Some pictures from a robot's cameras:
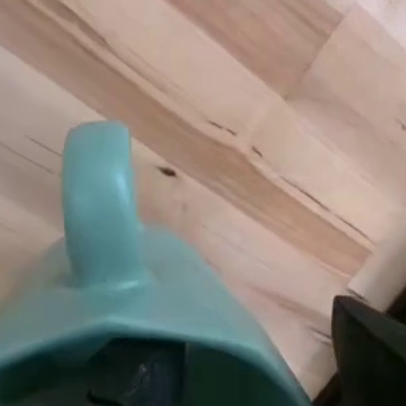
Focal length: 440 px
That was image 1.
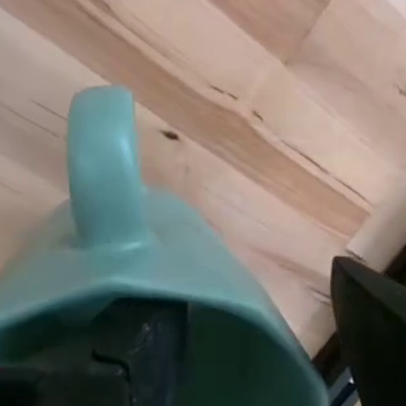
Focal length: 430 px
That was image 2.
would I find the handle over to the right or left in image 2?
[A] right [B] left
B
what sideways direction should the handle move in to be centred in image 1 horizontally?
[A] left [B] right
B
